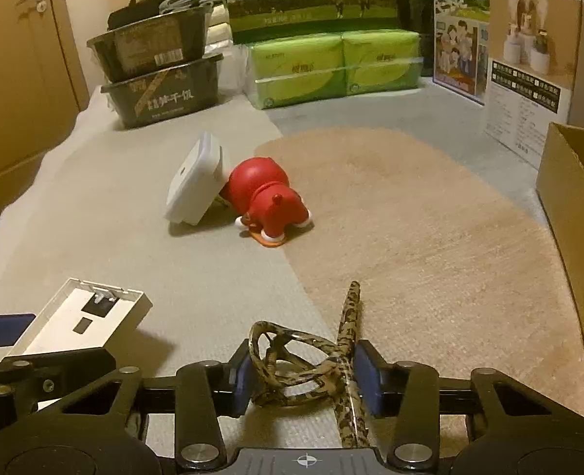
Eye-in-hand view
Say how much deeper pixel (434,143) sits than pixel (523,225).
4.8 inches
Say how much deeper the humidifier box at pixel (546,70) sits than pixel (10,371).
6.2 inches
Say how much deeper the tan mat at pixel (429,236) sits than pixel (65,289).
1.4 inches
